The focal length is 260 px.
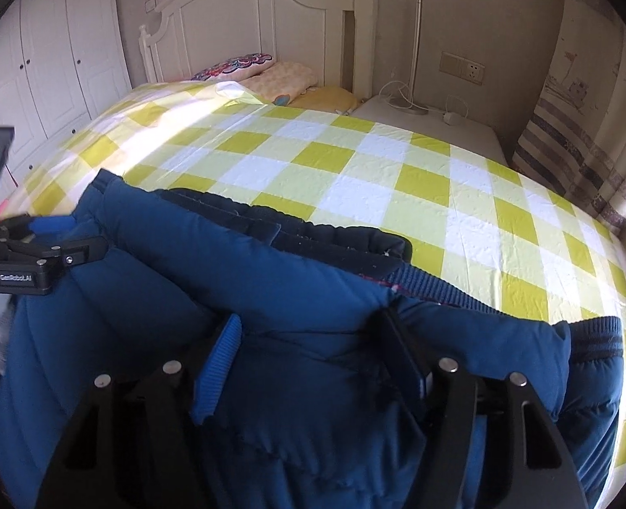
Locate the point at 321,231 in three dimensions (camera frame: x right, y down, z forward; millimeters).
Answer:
(6, -17, 189)

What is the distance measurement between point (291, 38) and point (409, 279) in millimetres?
1187

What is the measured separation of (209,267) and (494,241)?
0.770ft

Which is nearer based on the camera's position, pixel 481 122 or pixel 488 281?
pixel 488 281

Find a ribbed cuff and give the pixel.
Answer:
[596, 335]

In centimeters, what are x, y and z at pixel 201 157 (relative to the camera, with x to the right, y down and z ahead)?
(-14.2, -12.4, 29.7)

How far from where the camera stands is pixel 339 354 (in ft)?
0.39

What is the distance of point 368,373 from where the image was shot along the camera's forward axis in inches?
4.43

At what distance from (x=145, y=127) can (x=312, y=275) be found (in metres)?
0.41

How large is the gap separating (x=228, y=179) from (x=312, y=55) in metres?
0.98

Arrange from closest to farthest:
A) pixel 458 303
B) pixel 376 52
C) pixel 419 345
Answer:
1. pixel 419 345
2. pixel 458 303
3. pixel 376 52

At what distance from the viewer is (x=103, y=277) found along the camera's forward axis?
131mm

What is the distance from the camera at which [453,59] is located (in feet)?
2.16

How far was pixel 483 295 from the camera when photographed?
167 mm

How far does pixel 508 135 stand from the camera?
0.74 metres

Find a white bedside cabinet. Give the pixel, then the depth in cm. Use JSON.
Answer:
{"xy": [429, 122], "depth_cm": 72.5}

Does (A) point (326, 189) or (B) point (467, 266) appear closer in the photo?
(B) point (467, 266)

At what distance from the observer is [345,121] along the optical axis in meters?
0.35

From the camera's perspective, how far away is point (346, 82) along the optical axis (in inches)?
35.77
